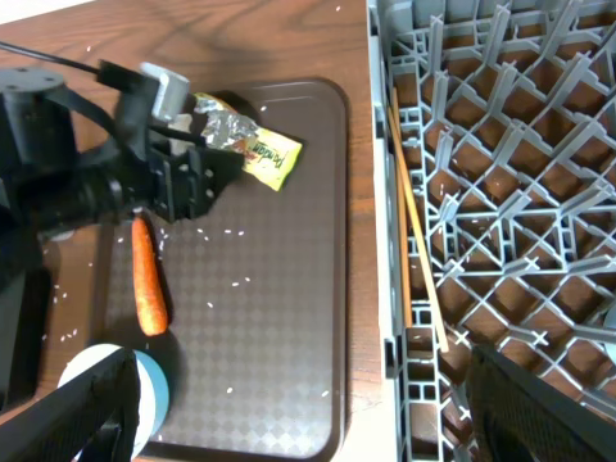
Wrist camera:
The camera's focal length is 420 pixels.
Question: What forward distance along the gripper's axis separates the fingertips from the carrot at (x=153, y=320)? [mm]
Answer: around 292 mm

Question: Does reaching the carrot mean moving the hand left or right?
Answer: left

